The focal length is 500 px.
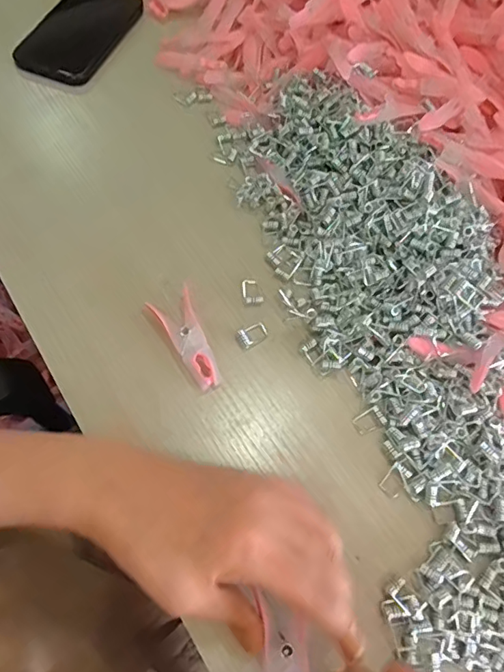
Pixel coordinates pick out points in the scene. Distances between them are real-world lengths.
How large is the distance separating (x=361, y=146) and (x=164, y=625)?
42.6cm

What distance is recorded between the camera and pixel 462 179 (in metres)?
0.410

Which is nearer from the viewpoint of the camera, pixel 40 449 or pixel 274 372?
pixel 40 449

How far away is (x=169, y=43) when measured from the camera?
52.0 cm

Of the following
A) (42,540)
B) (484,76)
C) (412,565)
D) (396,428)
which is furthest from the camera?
(484,76)

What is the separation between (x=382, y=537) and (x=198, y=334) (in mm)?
180

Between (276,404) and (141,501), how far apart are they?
0.420 ft

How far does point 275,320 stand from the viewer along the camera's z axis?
1.248ft

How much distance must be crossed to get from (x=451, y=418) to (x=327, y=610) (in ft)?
0.569

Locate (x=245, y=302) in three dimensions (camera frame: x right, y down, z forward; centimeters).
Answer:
(-0.5, -2.6, 38.5)

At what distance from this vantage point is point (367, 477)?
33.3cm

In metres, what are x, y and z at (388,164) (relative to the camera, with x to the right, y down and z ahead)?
(0.115, -0.145, 0.423)

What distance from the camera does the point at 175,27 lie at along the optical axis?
1.750 ft

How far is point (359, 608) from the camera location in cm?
29.3

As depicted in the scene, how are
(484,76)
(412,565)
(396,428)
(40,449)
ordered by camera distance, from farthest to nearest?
1. (484,76)
2. (396,428)
3. (412,565)
4. (40,449)

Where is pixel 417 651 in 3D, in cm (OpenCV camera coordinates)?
(9.4, 18.0, 28.4)

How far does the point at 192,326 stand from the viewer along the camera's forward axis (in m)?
0.356

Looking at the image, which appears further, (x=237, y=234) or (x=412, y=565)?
(x=237, y=234)

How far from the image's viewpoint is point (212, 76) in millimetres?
487

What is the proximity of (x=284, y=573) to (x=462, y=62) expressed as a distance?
0.462 metres

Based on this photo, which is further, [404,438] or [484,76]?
[484,76]

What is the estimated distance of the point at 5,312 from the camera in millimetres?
783

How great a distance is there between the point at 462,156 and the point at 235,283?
21.8 centimetres
